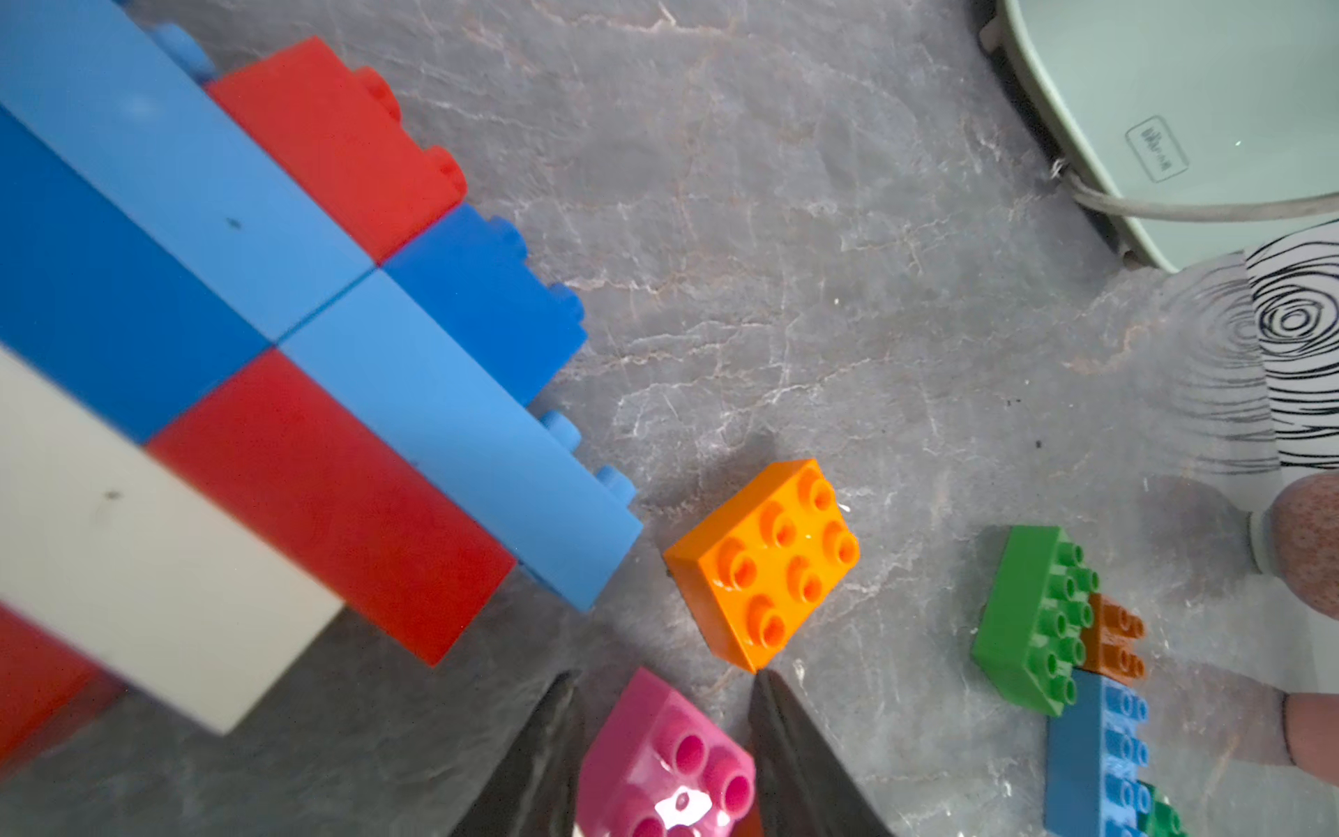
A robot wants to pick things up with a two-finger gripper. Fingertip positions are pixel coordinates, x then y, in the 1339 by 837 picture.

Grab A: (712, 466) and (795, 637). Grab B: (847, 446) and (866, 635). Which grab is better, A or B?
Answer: A

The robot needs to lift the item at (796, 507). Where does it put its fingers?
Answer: [[699, 438], [812, 655]]

